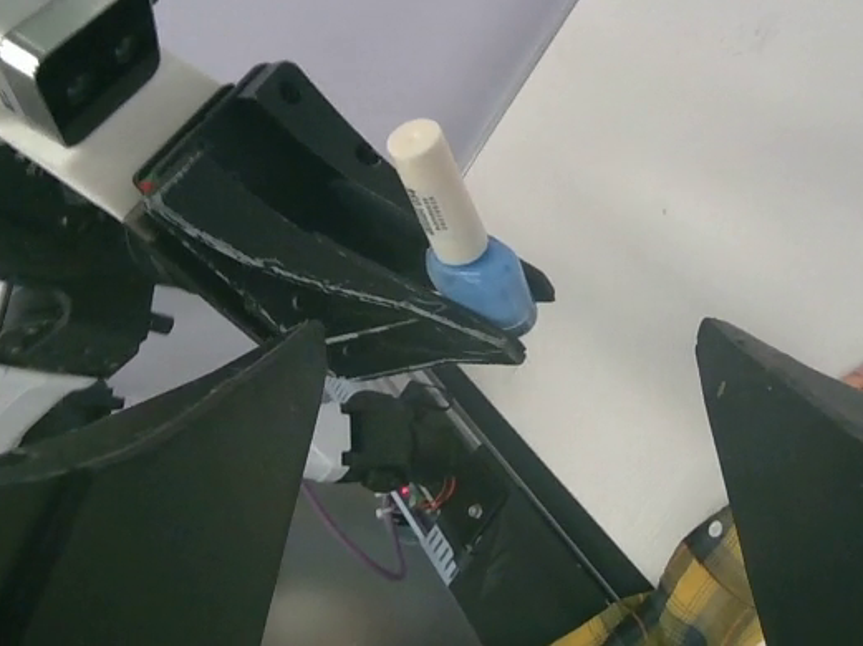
Measured from the camera, the tall cream-white cylindrical cap located at [418, 148] is 16.1 centimetres away.
A string stretched from the tall cream-white cylindrical cap located at [418, 148] to the small blue bottle located at [472, 269] would measure 4.5 centimetres.
The span of the tall cream-white cylindrical cap located at [418, 148] from edge to edge is 1.5 centimetres.
The small blue bottle located at [472, 269] lies at roughly 19.2 centimetres from the camera.
